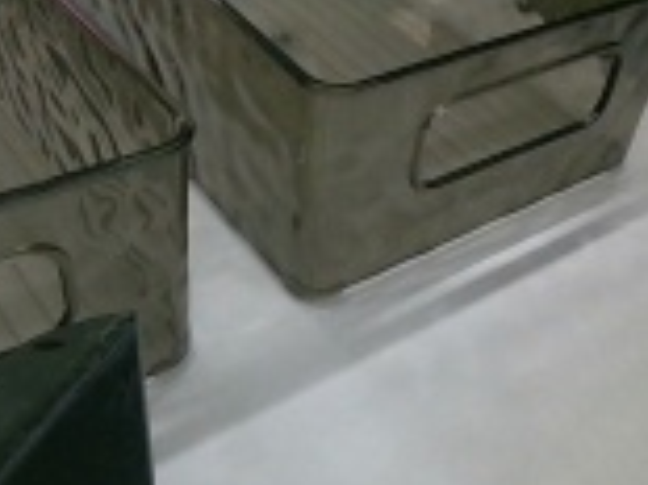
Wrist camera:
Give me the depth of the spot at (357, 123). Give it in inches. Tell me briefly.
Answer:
9.3 inches, roughly.
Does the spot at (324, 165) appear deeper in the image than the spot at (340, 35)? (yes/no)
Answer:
No
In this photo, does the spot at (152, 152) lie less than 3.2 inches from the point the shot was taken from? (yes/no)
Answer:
No
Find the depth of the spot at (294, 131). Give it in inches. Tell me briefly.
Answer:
I'd estimate 9.4 inches.
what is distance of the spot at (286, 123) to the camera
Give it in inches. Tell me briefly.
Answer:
It's about 9.5 inches away.
